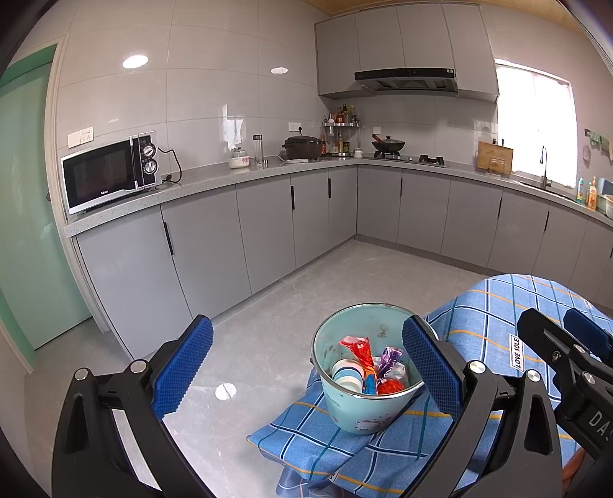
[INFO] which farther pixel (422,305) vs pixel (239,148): pixel (239,148)
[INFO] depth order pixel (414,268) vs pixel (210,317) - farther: pixel (414,268)
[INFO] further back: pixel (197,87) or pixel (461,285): pixel (461,285)
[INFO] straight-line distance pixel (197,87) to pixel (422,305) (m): 2.08
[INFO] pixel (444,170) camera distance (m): 1.46
